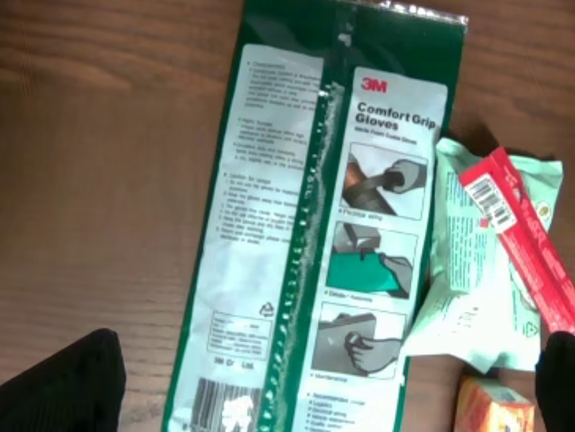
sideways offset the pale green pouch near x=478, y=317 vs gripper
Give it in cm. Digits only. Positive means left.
-8.4
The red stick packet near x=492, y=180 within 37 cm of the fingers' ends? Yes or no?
yes
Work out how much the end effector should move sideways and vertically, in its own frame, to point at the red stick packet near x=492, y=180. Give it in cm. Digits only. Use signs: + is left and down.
(-9.2, 5.4)
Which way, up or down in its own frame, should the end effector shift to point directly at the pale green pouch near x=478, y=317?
down
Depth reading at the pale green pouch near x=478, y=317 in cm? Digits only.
28.5
